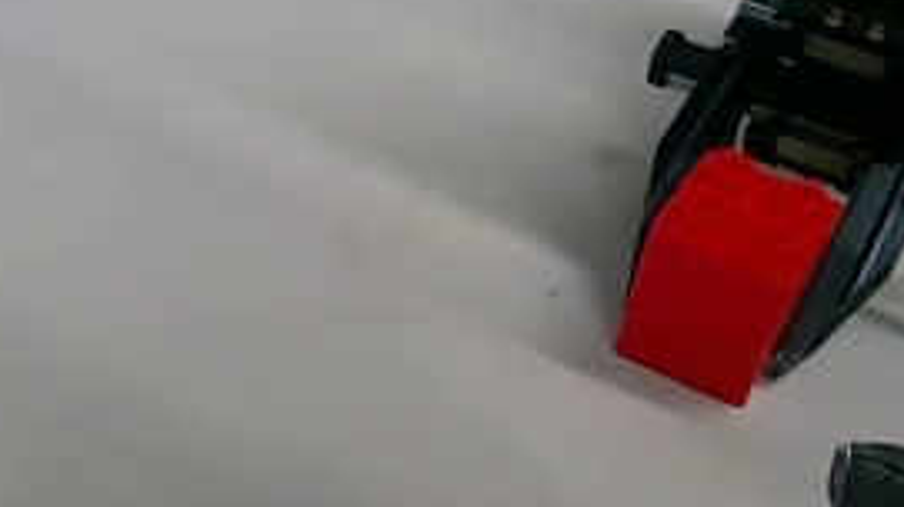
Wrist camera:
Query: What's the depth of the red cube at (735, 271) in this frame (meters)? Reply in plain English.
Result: Relative to the camera, the red cube at (735, 271) sits at a depth of 0.258 m.
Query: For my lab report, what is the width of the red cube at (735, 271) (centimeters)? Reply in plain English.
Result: Side to side, the width of the red cube at (735, 271) is about 3.2 cm.
